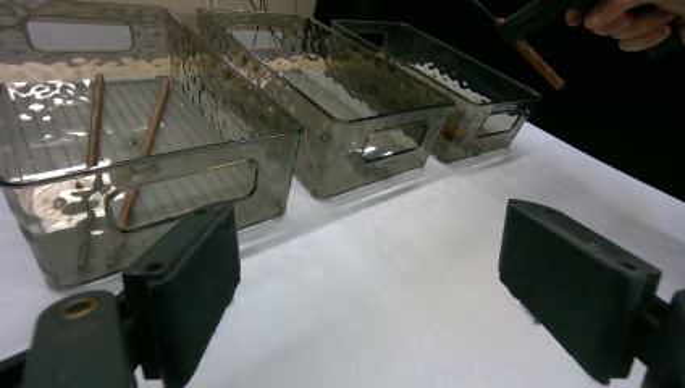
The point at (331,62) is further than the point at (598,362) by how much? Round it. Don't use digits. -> forty-one centimetres
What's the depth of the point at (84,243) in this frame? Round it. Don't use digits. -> eighteen centimetres
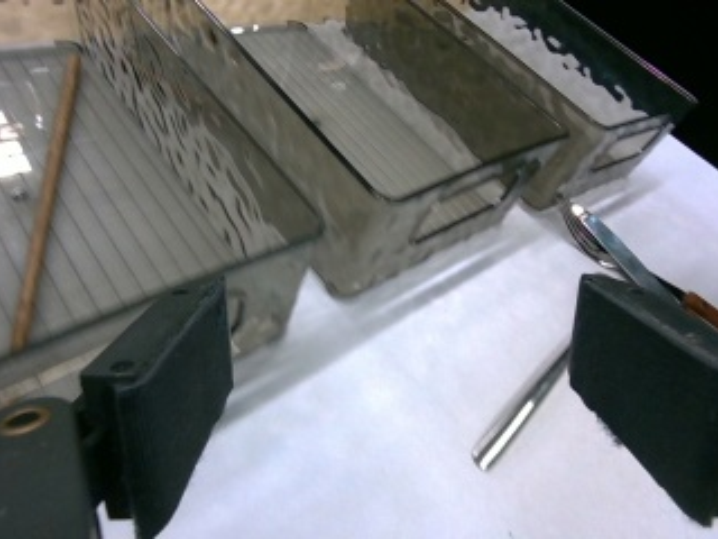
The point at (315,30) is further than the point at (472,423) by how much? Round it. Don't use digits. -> nineteen centimetres
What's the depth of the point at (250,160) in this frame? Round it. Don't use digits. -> twenty centimetres
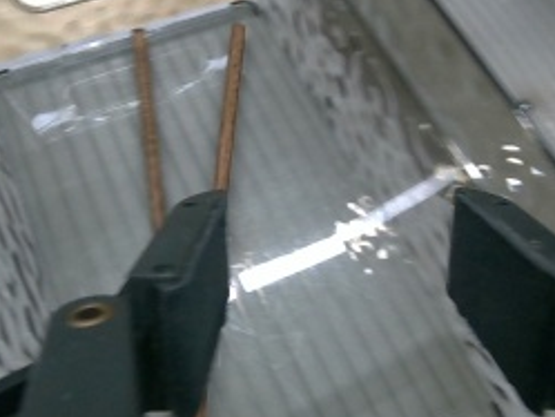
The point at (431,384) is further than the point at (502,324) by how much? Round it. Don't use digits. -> twelve centimetres
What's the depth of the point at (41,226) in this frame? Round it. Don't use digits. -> twenty-two centimetres
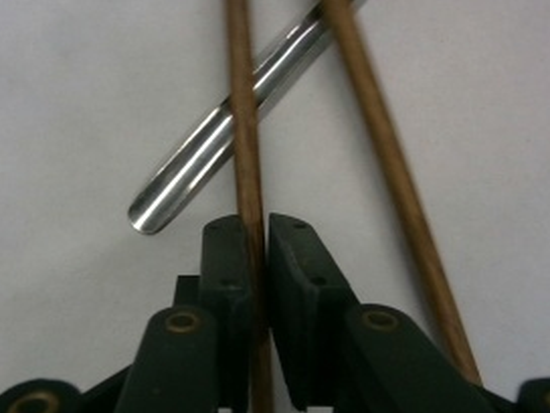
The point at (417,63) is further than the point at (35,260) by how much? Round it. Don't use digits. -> three centimetres
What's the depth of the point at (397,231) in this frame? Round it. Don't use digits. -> twelve centimetres
